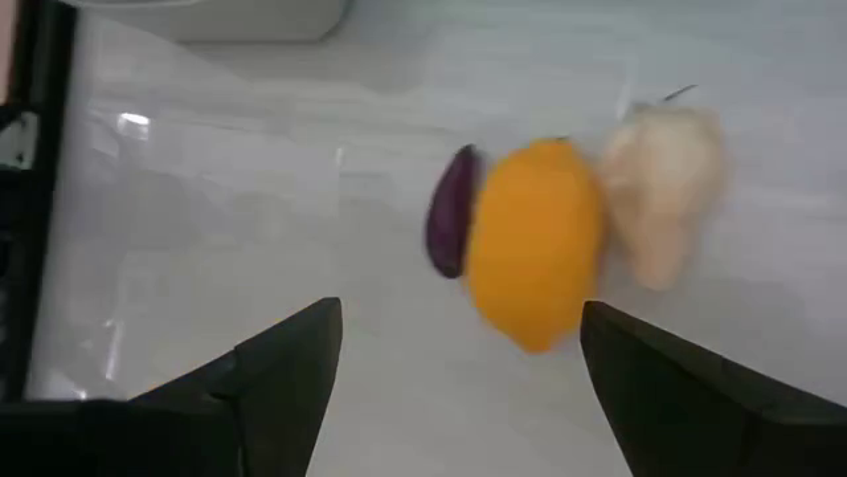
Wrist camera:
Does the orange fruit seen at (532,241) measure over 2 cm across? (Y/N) Y
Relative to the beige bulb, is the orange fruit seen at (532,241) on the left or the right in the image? left
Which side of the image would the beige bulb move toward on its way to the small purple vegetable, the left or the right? left
